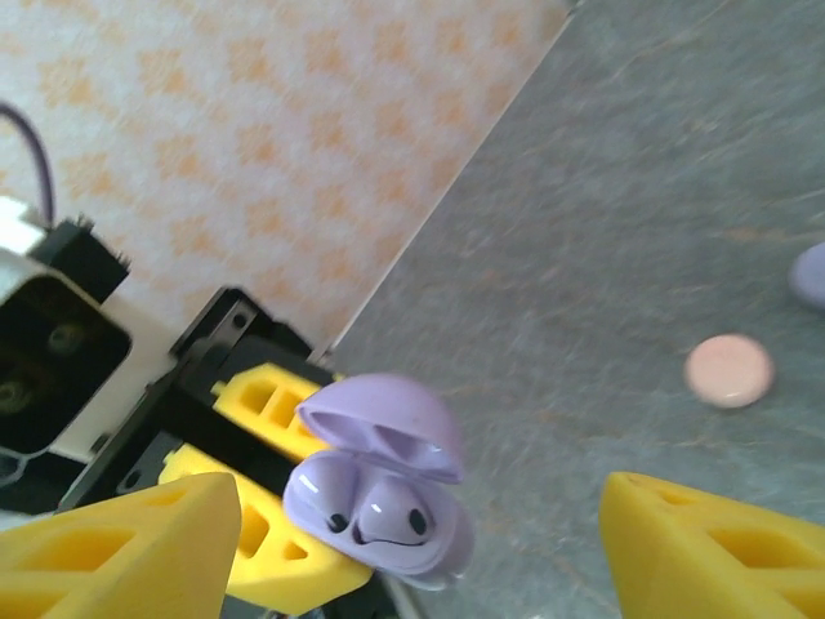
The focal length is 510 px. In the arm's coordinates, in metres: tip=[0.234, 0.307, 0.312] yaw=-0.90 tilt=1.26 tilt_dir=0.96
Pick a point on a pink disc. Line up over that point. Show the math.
Pink disc: at (730, 372)
Where the gripper would land: below the image
Gap right in the image: about 0.030 m
Gap up in the image: about 0.142 m
Image right, in the arm's axes = (cos(yaw), sin(yaw)) = (cos(-0.90), sin(-0.90)) = (0.622, -0.783)
Image up, in the arm's axes = (-sin(yaw), cos(yaw)) = (0.783, 0.622)
Move = gap right * image right + gap up * image up = 0.030 * (0.622, -0.783) + 0.142 * (0.783, 0.622) = (0.130, 0.065) m
New position = tip + move = (0.234, 0.307) + (0.130, 0.065) = (0.364, 0.372) m
Distance to move = sqrt(0.130^2 + 0.065^2) = 0.145 m
Lined up already (within 0.02 m)? 0.145 >= 0.02, so no
